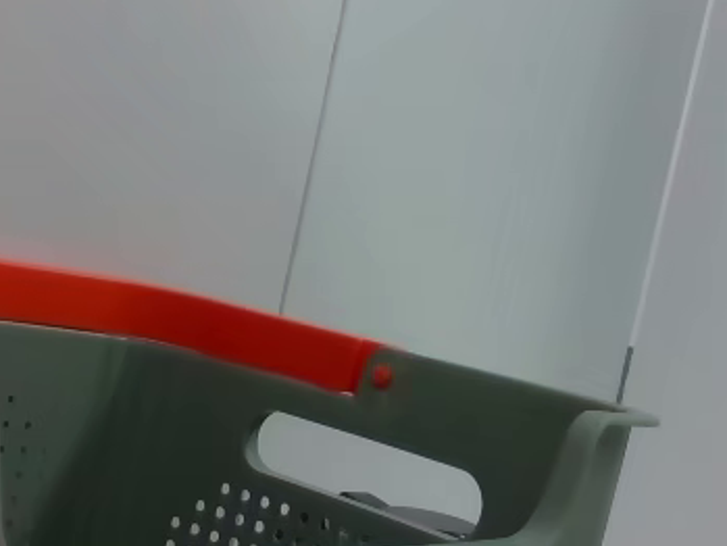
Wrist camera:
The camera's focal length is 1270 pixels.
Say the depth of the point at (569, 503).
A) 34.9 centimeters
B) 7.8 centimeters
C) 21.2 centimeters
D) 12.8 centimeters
A
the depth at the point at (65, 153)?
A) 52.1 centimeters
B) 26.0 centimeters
A
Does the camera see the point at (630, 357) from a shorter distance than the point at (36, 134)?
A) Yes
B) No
B
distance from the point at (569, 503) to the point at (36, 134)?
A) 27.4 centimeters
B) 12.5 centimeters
A
